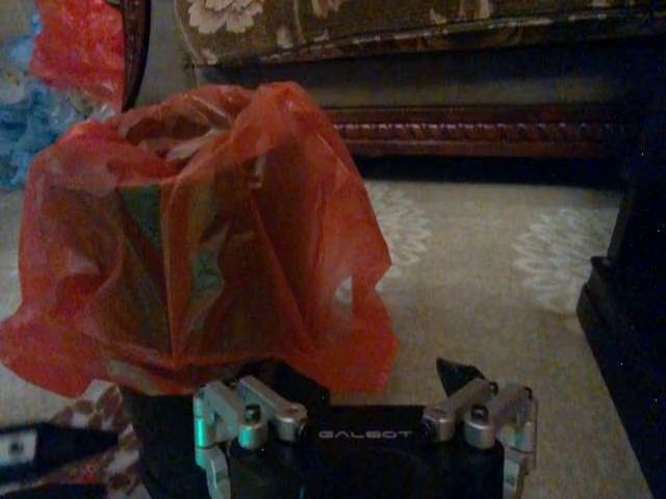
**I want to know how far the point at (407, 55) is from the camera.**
75.2 cm.

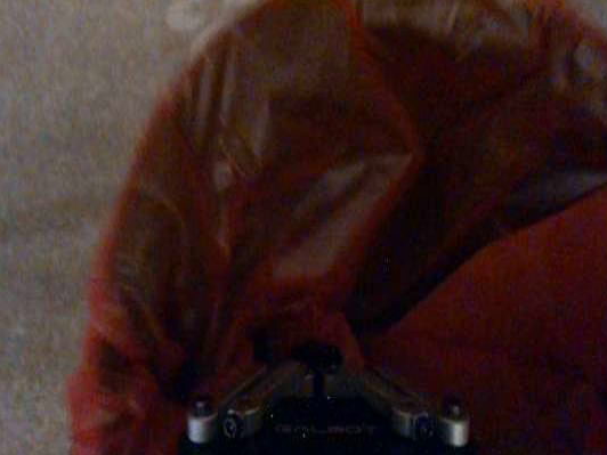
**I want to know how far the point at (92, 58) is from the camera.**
40.5 cm.

